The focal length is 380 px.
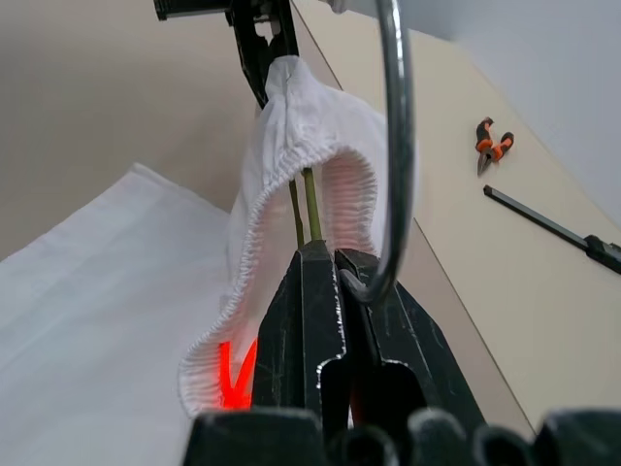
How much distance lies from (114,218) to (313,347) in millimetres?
216

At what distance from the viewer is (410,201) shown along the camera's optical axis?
2.50 inches

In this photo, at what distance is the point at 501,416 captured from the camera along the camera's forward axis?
0.268m

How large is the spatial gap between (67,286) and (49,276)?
0.035ft

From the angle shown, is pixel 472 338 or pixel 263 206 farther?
pixel 472 338

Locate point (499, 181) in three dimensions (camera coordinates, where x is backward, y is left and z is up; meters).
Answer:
(-0.496, -0.250, 0.064)

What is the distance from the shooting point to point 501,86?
0.699 meters

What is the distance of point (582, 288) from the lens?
0.422m

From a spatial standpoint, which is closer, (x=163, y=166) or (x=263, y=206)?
(x=263, y=206)

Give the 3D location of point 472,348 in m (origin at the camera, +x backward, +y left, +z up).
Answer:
(-0.296, -0.129, -0.091)

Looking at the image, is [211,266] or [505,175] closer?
[211,266]

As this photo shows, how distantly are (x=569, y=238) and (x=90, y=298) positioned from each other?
1.703 feet

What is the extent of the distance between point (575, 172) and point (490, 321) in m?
0.412

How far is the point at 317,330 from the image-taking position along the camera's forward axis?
0.200 ft

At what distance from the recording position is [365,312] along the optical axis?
6.5 centimetres

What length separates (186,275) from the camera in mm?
232

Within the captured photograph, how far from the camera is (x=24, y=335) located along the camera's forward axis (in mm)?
180

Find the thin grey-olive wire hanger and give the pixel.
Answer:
(394, 146)
